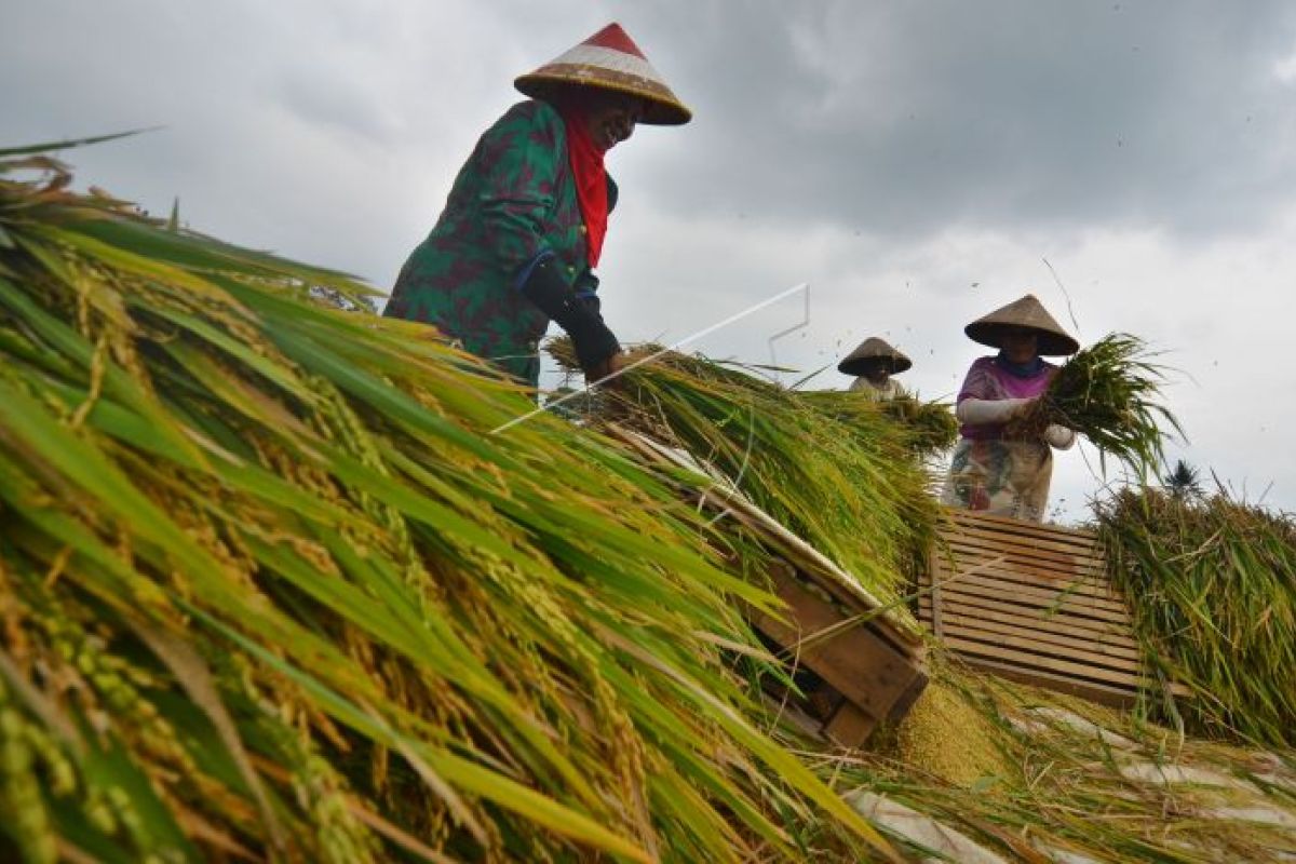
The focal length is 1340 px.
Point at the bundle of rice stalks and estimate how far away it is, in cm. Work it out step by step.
Pixel: (791, 459)
Opposite edges: (555, 339), (931, 539)
Apparent span = √((931 − 555)² + (539 − 339)²) = 426 px
Real span ≈ 96.1 cm
Distance = focal length × real span / apparent span = 1340 × 96.1 / 426 = 302.3 cm
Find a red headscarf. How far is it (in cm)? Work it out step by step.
Pixel: (588, 180)
Opposite edges: (575, 105), (596, 266)
Apparent span = √((596 − 575)² + (266 − 105)²) = 162 px
Real span ≈ 43.5 cm
Distance = focal length × real span / apparent span = 1340 × 43.5 / 162 = 359.8 cm
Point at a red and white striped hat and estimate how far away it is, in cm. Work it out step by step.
Pixel: (609, 73)
Opposite edges: (523, 76), (692, 112)
Apparent span = √((692 − 523)² + (112 − 76)²) = 173 px
Real span ≈ 46.3 cm
Distance = focal length × real span / apparent span = 1340 × 46.3 / 173 = 358.6 cm
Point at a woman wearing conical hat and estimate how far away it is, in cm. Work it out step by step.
Pixel: (537, 213)
Opposite edges: (469, 350), (624, 31)
Apparent span = √((624 − 469)² + (350 − 31)²) = 355 px
Real span ≈ 90.1 cm
Distance = focal length × real span / apparent span = 1340 × 90.1 / 355 = 340.1 cm
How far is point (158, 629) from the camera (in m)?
1.385
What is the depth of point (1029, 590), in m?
4.332
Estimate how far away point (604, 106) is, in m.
3.576
